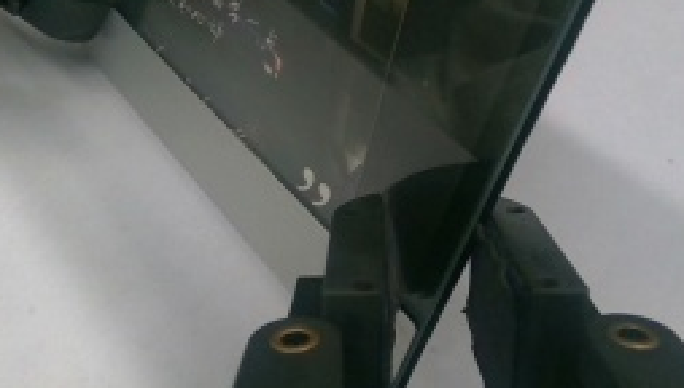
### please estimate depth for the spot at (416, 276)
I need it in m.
about 0.094m

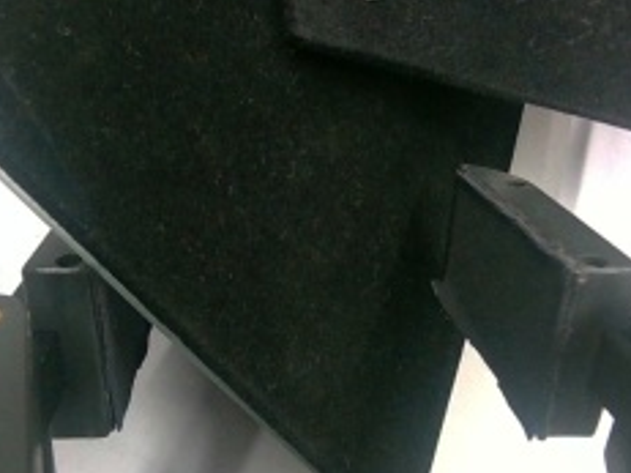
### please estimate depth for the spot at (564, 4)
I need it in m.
about 0.123m

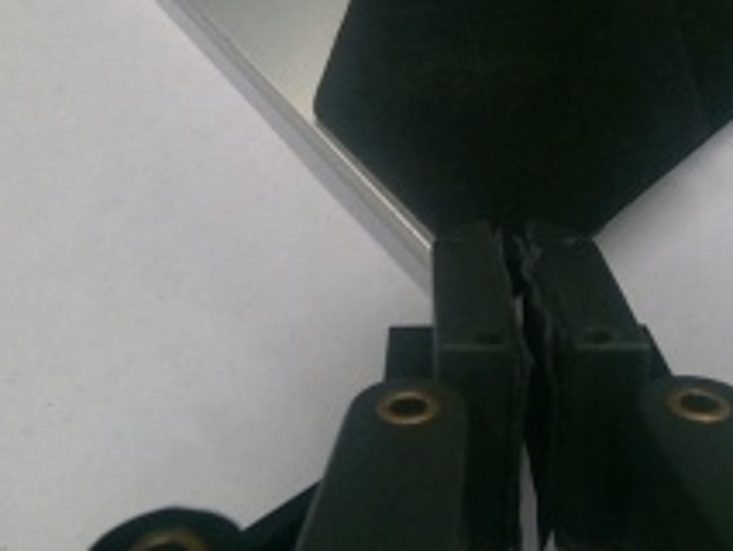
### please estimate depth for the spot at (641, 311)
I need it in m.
about 0.115m

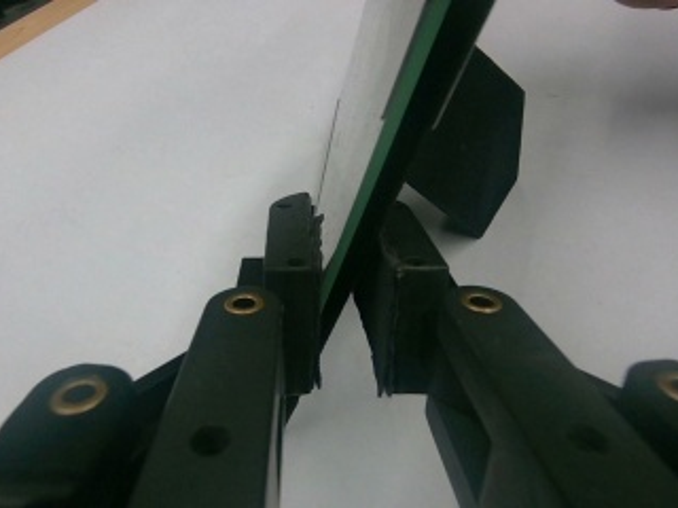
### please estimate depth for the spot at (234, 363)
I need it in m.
about 0.063m

